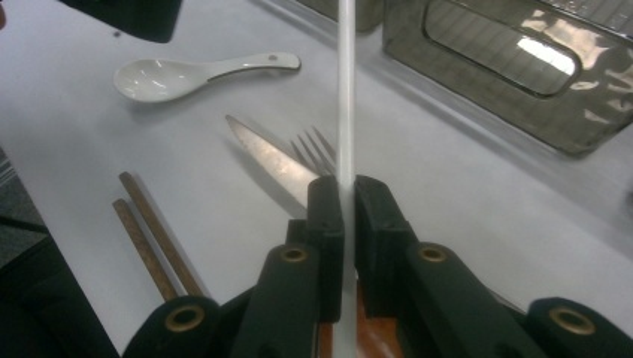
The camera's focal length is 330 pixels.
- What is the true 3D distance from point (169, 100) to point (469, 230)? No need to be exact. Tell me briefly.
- I get 22 centimeters.
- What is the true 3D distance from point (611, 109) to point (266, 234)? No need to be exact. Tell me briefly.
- I get 19 centimeters.
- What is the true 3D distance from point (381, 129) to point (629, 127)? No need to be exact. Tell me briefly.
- I get 15 centimeters.
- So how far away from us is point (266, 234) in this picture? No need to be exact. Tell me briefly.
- That's 19 centimeters.
